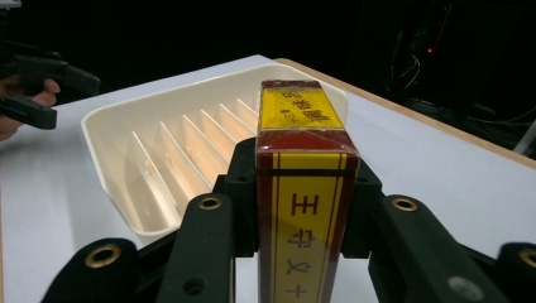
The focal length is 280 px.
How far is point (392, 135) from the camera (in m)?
0.380
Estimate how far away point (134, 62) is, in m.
1.061
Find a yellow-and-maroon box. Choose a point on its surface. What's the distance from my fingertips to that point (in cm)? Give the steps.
Where the fingertips would meet: pixel (289, 167), depth ≈ 11.2 cm
Yellow-and-maroon box: pixel (304, 183), depth ≈ 7.1 cm
Ahead = object depth − fingertip depth = 7.1 − 11.2 = -4.1 cm
Right of the fingertips ≈ 0.1 cm
Down from the fingertips ≈ 0.2 cm
Straight-line distance = √(ahead² + right² + down²) = √((-4.1)² + 0.1² + 0.2²) = 4.1 cm
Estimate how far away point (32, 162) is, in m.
0.346
